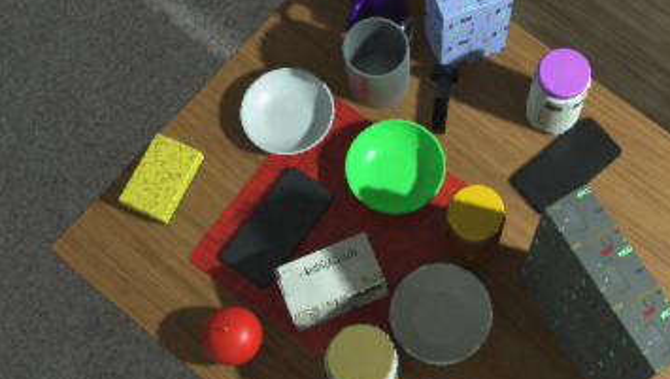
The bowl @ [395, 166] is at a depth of 5 ft.
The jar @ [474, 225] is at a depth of 4 ft.
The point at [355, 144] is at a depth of 4 ft.
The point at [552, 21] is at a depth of 5 ft.
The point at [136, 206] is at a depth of 4 ft.
